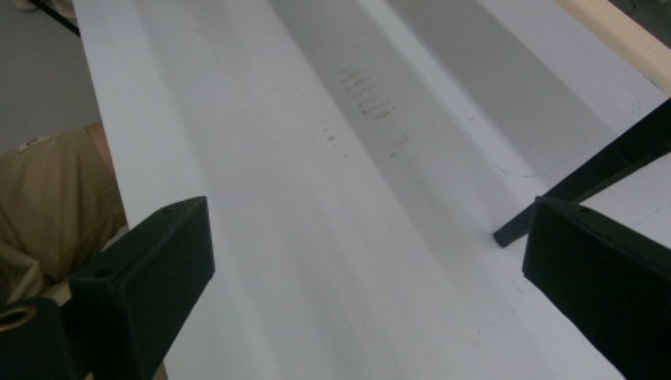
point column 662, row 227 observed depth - 11 inches
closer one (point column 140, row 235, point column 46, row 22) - Point column 140, row 235
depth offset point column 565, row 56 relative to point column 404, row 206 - 3 inches
